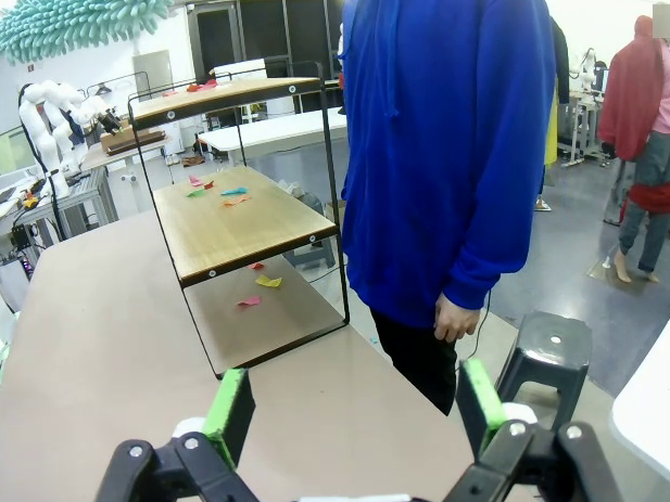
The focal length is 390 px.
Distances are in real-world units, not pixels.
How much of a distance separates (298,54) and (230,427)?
8.430 metres

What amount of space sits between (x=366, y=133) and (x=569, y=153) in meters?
4.254

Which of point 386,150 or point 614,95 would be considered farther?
point 614,95

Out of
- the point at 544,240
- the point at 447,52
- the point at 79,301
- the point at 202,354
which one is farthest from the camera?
the point at 544,240

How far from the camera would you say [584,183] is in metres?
3.136

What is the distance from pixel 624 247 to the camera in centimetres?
176.2

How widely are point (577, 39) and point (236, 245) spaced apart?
5.414m

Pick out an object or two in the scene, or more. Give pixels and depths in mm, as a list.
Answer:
- stool [544,355]: 1016 mm
- blue hoodie [445,154]: 551 mm
- shelf [223,226]: 528 mm

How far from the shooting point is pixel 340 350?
1.720 feet

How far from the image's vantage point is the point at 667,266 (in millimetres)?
1843

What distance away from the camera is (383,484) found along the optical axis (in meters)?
0.342

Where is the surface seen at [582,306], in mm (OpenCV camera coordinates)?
(1253, 273, 1692)

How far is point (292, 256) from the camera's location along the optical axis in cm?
236.9

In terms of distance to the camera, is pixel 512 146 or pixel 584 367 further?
pixel 584 367

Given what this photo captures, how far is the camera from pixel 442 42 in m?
0.474

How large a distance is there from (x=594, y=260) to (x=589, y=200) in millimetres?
1095

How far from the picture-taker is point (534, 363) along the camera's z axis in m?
1.017

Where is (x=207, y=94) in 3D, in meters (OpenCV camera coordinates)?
(-0.132, -0.164, 0.372)
